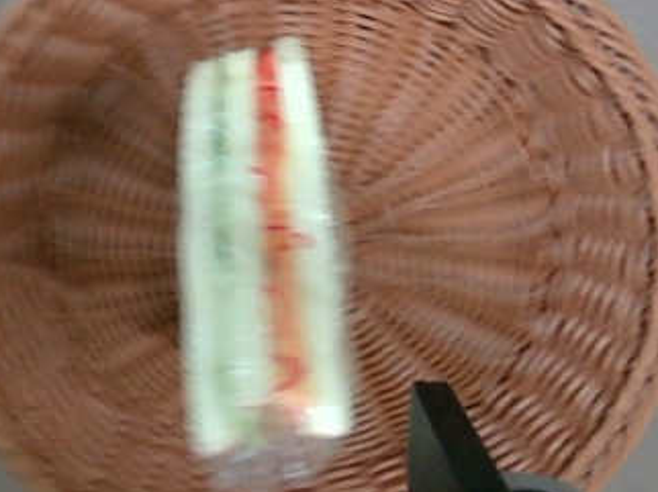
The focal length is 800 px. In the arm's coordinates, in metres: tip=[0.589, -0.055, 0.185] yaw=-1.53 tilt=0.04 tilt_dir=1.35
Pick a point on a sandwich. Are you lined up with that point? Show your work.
Sandwich: pixel (268, 252)
Going straight down, the gripper lands at: (214, 253)
Error right in the image ≈ 0.018 m
Error up in the image ≈ 0.000 m
Image right, in the arm's axes = (cos(yaw), sin(yaw)) = (cos(-1.53), sin(-1.53)) = (0.041, -0.999)
Image up, in the arm's axes = (-sin(yaw), cos(yaw)) = (0.999, 0.041)
Move = error right · image right + error up · image up = 0.018 · (0.041, -0.999) + 0.000 · (0.999, 0.041) = (0.001, -0.018) m
New position = tip + move = (0.589, -0.055) + (0.001, -0.018) = (0.590, -0.073) m
Length of the move = √(0.001² + (-0.018)²) = 0.018 m
Lined up (within 0.02 m)? 0.018 < 0.02, so yes
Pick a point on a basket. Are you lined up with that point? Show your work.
Basket: pixel (542, 252)
Going straight down, the gripper lands at: (214, 253)
Error right in the image ≈ 0.133 m
Error up in the image ≈ -0.023 m
Image right, in the arm's axes = (cos(yaw), sin(yaw)) = (cos(-1.53), sin(-1.53)) = (0.041, -0.999)
Image up, in the arm's axes = (-sin(yaw), cos(yaw)) = (0.999, 0.041)
Move = error right · image right + error up · image up = 0.133 · (0.041, -0.999) + (-0.023) · (0.999, 0.041) = (-0.018, -0.134) m
New position = tip + move = (0.589, -0.055) + (-0.018, -0.134) = (0.571, -0.189) m
Length of the move = √((-0.018)² + (-0.134)²) = 0.135 m
Lined up (within 0.02 m)? 0.135 ≥ 0.02, so no
